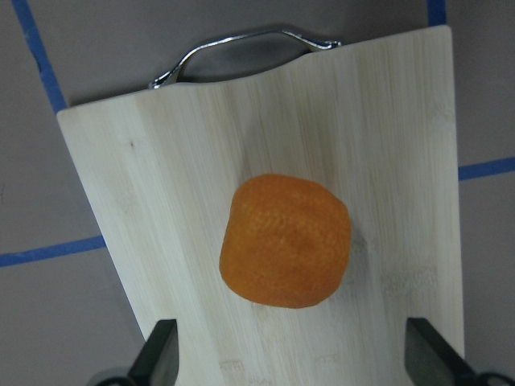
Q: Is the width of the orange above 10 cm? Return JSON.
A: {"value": false}
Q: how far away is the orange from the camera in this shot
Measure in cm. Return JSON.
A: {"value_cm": 18.2}
